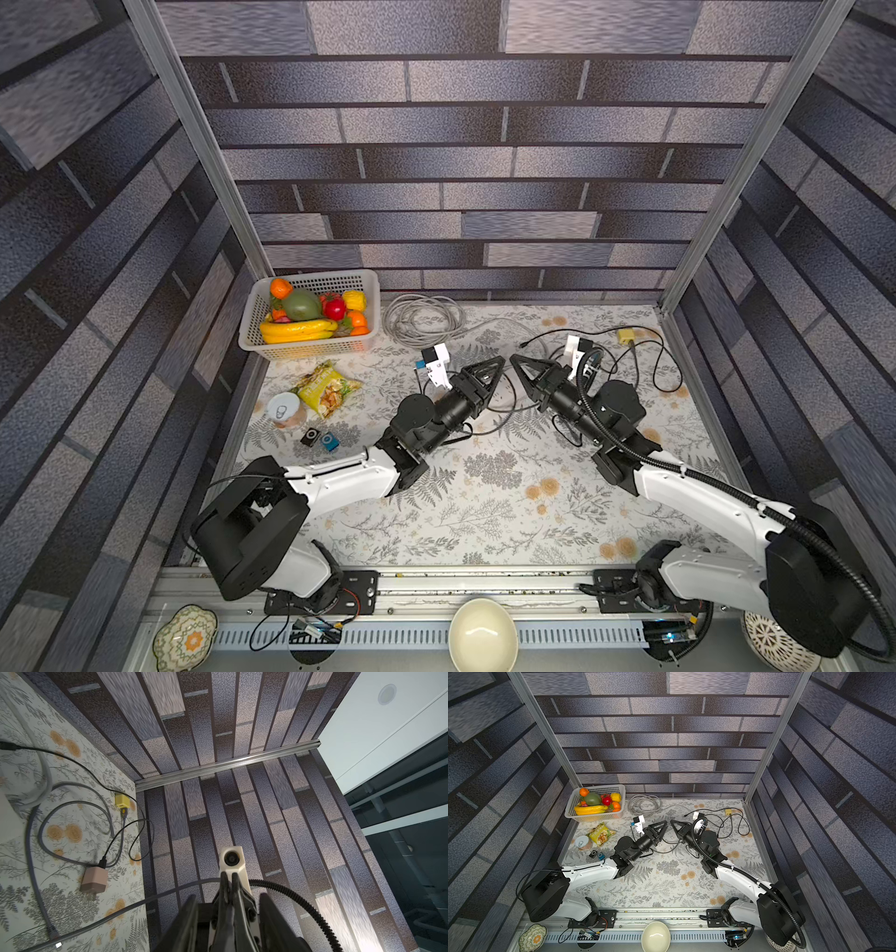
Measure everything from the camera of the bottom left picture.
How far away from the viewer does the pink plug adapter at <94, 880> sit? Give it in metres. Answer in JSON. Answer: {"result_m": 0.327}
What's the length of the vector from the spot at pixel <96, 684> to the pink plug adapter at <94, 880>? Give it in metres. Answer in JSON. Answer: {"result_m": 0.427}
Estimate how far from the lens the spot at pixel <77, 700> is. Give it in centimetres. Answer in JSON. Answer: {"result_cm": 39.7}
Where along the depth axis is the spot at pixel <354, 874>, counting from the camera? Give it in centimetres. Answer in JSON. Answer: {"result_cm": 64.5}
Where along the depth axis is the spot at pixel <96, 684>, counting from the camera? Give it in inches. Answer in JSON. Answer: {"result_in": 15.0}
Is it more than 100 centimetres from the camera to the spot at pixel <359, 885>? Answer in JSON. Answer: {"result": false}
